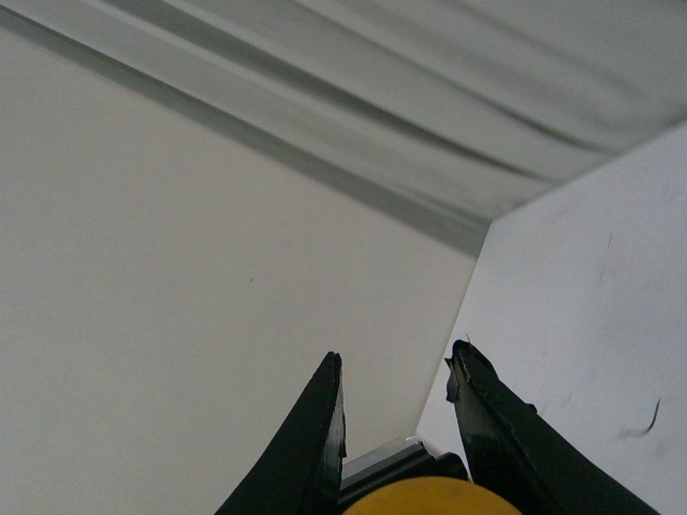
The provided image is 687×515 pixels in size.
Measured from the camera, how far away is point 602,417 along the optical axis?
0.433 m

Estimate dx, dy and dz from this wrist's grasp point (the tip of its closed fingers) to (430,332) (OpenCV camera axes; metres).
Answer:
(0.173, 0.122, 0.789)

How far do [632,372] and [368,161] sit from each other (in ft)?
1.804

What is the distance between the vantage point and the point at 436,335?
890 millimetres

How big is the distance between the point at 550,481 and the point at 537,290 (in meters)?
0.644

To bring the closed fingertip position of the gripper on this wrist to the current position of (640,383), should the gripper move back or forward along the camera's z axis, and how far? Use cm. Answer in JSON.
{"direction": "forward", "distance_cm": 30.8}

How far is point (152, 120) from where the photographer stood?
0.833m

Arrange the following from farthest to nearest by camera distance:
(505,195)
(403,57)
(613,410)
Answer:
(505,195), (403,57), (613,410)

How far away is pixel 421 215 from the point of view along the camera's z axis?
0.914m

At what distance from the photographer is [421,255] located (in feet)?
2.967

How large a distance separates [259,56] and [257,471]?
63.4cm

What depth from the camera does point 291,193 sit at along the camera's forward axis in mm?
868

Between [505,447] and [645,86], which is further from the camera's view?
[645,86]

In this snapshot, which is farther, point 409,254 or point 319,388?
point 409,254

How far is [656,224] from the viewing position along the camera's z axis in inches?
18.64

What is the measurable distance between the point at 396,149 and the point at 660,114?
0.365 metres

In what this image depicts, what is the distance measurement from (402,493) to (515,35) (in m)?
0.494

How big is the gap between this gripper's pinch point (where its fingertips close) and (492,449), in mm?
32

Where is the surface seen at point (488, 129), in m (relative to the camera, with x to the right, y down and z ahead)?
(0.203, -0.188, 0.598)

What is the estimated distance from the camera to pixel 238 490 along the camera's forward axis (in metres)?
0.061

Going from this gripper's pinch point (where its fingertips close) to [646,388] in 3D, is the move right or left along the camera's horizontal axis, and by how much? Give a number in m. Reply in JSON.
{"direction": "right", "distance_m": 0.277}

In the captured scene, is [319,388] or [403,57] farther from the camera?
[403,57]

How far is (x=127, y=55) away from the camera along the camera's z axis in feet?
2.413

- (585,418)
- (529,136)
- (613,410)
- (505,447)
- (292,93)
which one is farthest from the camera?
(292,93)

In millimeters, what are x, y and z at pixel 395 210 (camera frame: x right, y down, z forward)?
(109, -110, 904)

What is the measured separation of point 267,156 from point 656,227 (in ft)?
2.175

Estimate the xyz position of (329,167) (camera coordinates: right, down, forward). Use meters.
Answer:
(-0.031, -0.197, 0.887)
